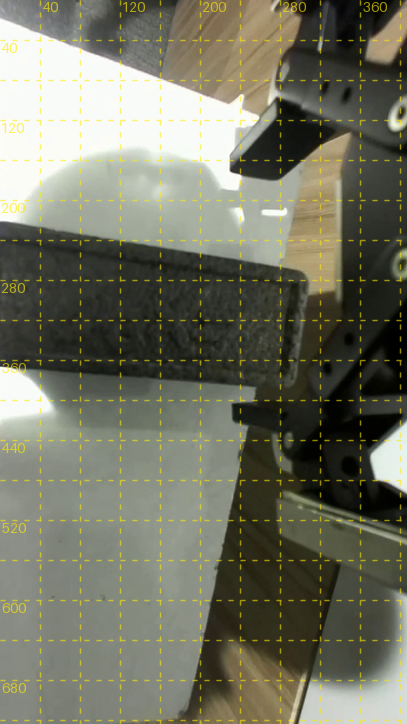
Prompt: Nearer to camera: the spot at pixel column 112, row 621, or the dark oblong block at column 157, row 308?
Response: dark oblong block at column 157, row 308

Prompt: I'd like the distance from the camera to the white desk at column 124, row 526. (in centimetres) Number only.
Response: 19.4

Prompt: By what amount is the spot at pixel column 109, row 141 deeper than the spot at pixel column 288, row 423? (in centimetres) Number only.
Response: 5.2

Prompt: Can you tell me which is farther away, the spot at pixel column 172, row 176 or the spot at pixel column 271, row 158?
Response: spot at pixel column 172, row 176

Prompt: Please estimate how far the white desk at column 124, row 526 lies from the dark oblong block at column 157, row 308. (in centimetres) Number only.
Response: 10.5

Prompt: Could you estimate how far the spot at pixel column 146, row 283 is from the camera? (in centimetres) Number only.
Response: 15.7

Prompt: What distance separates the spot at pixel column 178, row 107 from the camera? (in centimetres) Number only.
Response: 17.0

